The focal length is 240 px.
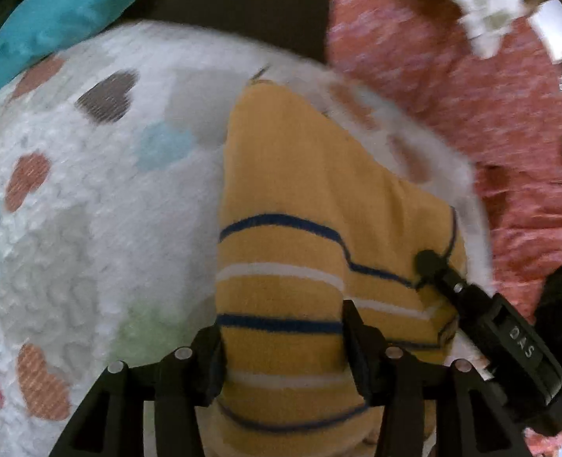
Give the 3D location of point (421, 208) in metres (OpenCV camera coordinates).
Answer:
(0.120, -0.019, 0.182)

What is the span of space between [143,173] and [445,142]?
1.725ft

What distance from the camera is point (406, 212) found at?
17.7 centimetres

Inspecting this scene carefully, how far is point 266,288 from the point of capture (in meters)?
0.099

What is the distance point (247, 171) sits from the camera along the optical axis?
127mm

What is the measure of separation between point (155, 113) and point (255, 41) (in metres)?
0.216

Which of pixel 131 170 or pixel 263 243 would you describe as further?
pixel 131 170

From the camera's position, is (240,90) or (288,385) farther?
(240,90)

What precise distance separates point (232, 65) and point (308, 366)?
303 mm

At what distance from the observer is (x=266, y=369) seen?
84mm

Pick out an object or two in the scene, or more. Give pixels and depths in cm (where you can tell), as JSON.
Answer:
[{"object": "small yellow knit garment", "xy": [292, 198], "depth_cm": 12.1}, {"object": "red floral bedspread", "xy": [507, 115]}]

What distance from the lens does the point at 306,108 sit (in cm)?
16.2

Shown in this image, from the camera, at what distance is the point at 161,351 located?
4.74 inches

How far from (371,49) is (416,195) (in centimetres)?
29.5

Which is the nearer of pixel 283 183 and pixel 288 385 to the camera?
pixel 288 385

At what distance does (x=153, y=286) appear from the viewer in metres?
0.134

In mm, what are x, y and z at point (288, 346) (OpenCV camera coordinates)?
(3, 47, 88)

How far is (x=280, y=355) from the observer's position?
8.6cm
